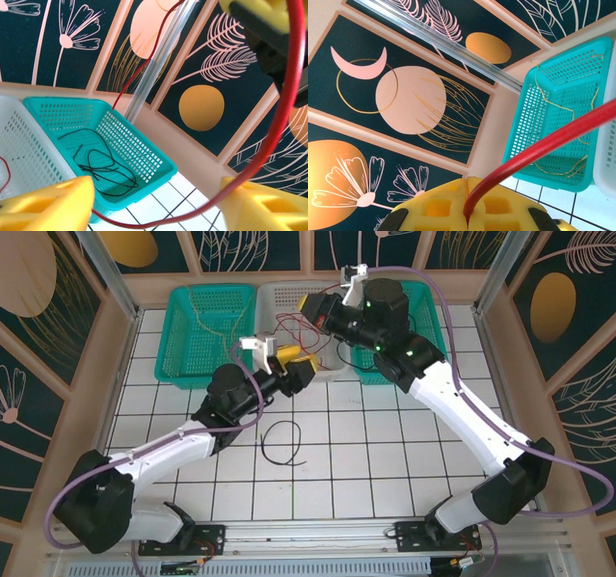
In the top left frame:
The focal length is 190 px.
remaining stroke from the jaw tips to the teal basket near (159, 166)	0.341 metres
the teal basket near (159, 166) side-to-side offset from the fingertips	right 0.013 metres
